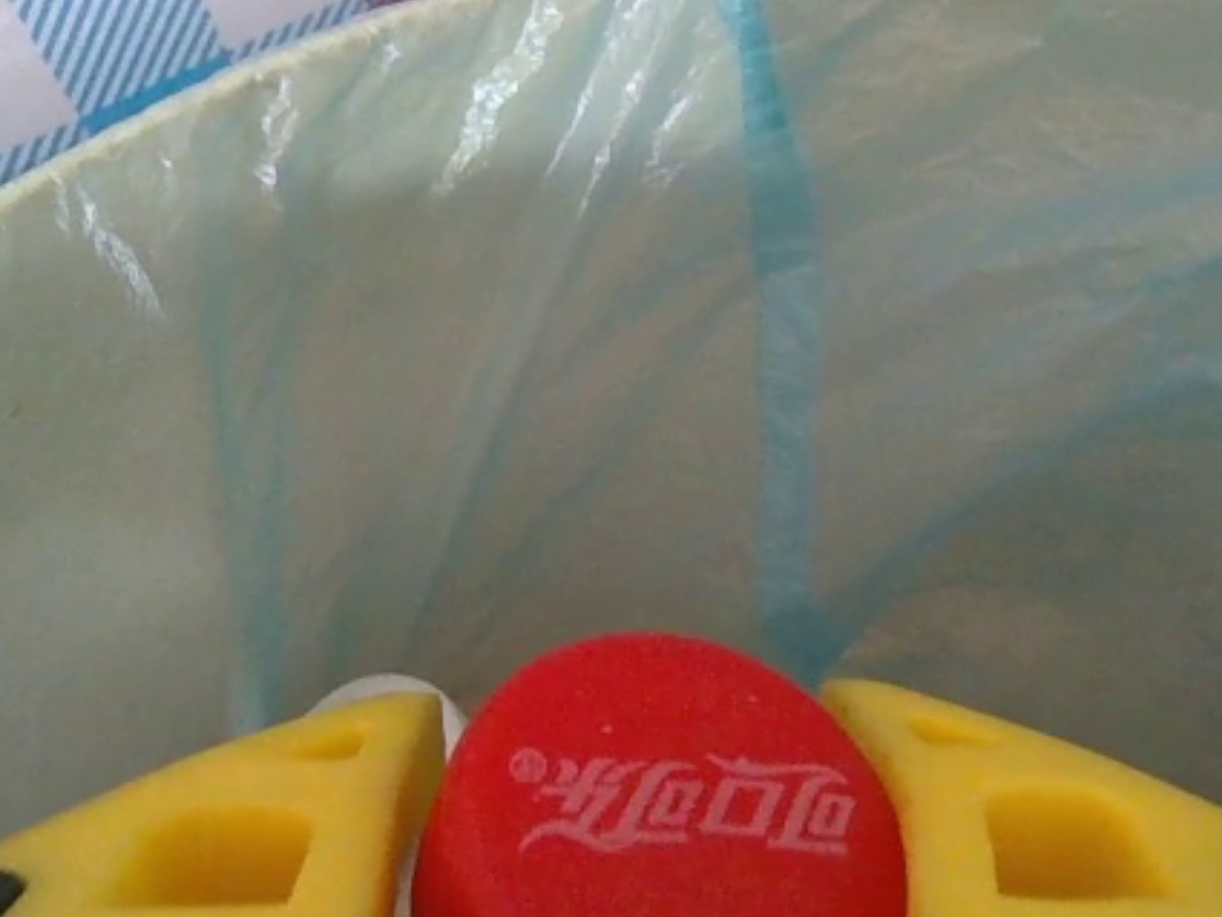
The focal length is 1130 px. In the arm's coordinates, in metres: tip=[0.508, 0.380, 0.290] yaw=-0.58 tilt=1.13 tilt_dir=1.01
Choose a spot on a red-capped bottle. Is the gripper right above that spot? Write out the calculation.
Red-capped bottle: at (657, 866)
Spot straight below the gripper: (631, 752)
Gap right in the image ≈ 0.002 m
Gap up in the image ≈ -0.014 m
Image right, in the arm's axes = (cos(yaw), sin(yaw)) = (cos(-0.58), sin(-0.58)) = (0.836, -0.548)
Image up, in the arm's axes = (-sin(yaw), cos(yaw)) = (0.548, 0.836)
Move = gap right × image right + gap up × image up = 0.002 × (0.836, -0.548) + (-0.014) × (0.548, 0.836) = (-0.006, -0.013) m
Goal = tip + move = (0.508, 0.380) + (-0.006, -0.013) = (0.502, 0.367) m
Length of the move = √((-0.006)² + (-0.013)²) = 0.014 m
Lined up (within 0.02 m)? 0.014 < 0.02, so yes
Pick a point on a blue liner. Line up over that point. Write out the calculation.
Blue liner: at (573, 294)
Spot straight below the gripper: (631, 752)
Gap right in the image ≈ -0.009 m
Gap up in the image ≈ 0.065 m
Image right, in the arm's axes = (cos(yaw), sin(yaw)) = (cos(-0.58), sin(-0.58)) = (0.836, -0.548)
Image up, in the arm's axes = (-sin(yaw), cos(yaw)) = (0.548, 0.836)
Move = gap right × image right + gap up × image up = -0.009 × (0.836, -0.548) + 0.065 × (0.548, 0.836) = (0.028, 0.059) m
Goal = tip + move = (0.508, 0.380) + (0.028, 0.059) = (0.536, 0.439) m
Length of the move = √(0.028² + 0.059²) = 0.065 m
Lined up to begin with (within 0.02 m)? 0.065 ≥ 0.02, so no
